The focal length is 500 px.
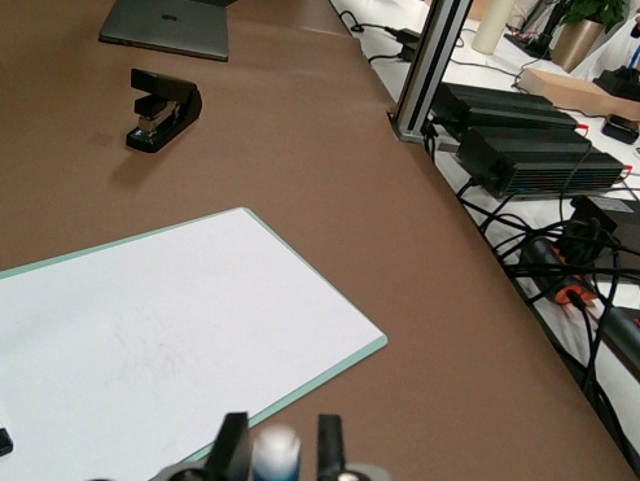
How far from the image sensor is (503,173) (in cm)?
71.6

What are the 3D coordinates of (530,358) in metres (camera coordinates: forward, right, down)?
(0.465, 0.198, 0.111)

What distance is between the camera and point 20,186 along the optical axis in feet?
1.606

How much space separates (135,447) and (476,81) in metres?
1.146

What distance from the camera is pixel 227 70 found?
33.83 inches

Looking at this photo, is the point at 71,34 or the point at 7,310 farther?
the point at 71,34

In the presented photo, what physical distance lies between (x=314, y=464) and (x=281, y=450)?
0.632ft

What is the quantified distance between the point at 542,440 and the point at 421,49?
0.594 metres

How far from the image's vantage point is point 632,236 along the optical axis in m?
0.585

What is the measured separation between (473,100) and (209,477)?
0.868 m

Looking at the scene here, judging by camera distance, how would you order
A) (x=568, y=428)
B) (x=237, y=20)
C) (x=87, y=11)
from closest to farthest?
(x=568, y=428)
(x=87, y=11)
(x=237, y=20)

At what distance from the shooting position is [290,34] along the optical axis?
3.659 feet

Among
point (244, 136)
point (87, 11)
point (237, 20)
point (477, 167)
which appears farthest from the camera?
point (237, 20)

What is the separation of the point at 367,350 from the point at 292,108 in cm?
48.5

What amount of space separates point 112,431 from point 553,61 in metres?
1.773

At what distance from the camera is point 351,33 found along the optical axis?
126.2 centimetres

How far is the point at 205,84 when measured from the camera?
0.788 meters

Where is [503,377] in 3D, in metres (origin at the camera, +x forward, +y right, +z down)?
(0.437, 0.162, 0.122)

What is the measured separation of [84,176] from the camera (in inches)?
20.73

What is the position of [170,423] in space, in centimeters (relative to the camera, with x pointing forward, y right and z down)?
(32.7, -10.0, 12.2)

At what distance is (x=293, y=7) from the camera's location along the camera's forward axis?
1.315m

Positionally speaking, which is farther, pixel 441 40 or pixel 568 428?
pixel 441 40

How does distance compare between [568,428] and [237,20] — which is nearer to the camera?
[568,428]
